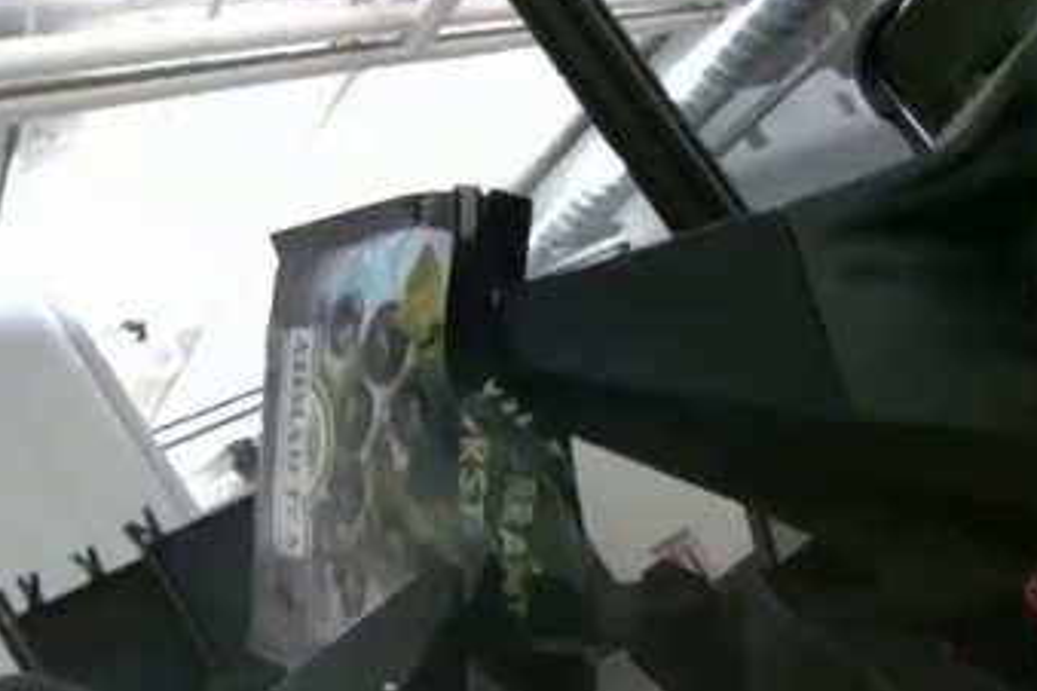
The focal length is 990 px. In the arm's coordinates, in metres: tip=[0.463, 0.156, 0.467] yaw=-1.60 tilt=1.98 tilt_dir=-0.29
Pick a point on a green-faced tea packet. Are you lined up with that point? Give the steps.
Green-faced tea packet: at (371, 435)
Going straight down, the gripper lands at: (619, 610)
Error right in the picture ≈ -0.014 m
Error up in the picture ≈ 0.009 m
Picture right, in the arm's axes = (cos(yaw), sin(yaw)) = (cos(-1.60), sin(-1.60)) = (-0.029, -1.000)
Picture up, in the arm's axes = (-sin(yaw), cos(yaw)) = (1.000, -0.029)
Move = error right × picture right + error up × picture up = -0.014 × (-0.029, -1.000) + 0.009 × (1.000, -0.029) = (0.009, 0.014) m
Goal = tip + move = (0.463, 0.156) + (0.009, 0.014) = (0.472, 0.170) m
Distance to move = √(0.009² + 0.014²) = 0.017 m
Lined up (within 0.02 m)? 0.017 < 0.02, so yes
